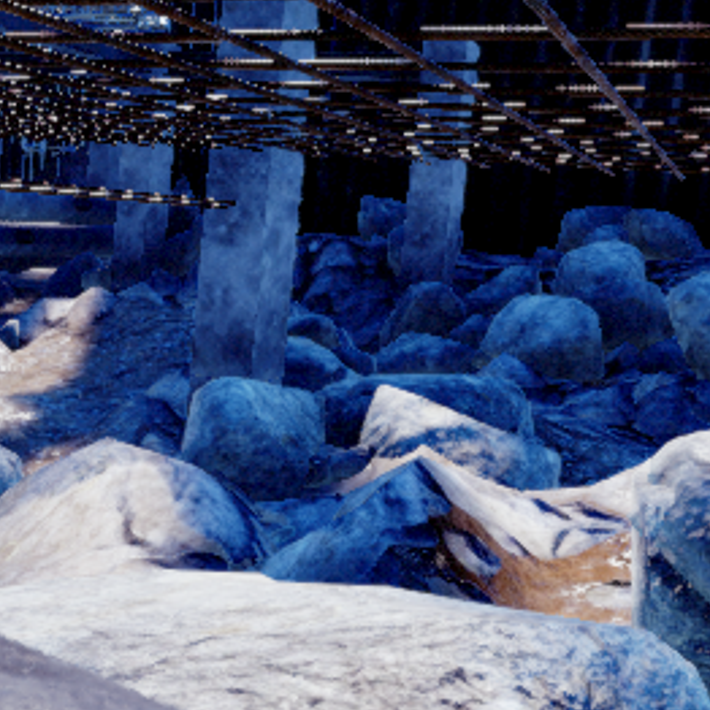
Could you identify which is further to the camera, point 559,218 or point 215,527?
point 559,218

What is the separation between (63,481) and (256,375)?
355cm

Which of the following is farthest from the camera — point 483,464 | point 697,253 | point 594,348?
point 697,253

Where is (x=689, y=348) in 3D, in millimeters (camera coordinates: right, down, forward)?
(2898, -114, 7875)

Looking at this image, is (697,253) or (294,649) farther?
(697,253)

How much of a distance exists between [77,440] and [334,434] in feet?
9.65

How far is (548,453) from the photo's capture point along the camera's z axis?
5557mm

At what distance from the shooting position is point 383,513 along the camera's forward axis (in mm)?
2931

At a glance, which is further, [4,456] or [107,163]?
[107,163]

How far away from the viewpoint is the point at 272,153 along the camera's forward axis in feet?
23.1

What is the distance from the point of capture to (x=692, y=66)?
2.47m

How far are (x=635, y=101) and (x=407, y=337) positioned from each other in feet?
18.3

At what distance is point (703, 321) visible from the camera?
25.6 ft

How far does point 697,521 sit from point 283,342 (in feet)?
20.0

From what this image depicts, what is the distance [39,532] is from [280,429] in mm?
1786

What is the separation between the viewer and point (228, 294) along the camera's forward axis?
732cm

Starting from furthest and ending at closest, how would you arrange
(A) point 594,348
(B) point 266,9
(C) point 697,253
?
(C) point 697,253, (A) point 594,348, (B) point 266,9

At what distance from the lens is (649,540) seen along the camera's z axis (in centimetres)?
194

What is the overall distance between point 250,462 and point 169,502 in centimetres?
149

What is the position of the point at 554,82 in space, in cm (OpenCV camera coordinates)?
(306, -430, 1338)

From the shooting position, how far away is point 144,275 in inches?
545

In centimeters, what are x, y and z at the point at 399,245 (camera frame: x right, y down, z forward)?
(60, -163, 1234)

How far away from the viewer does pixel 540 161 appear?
627 centimetres
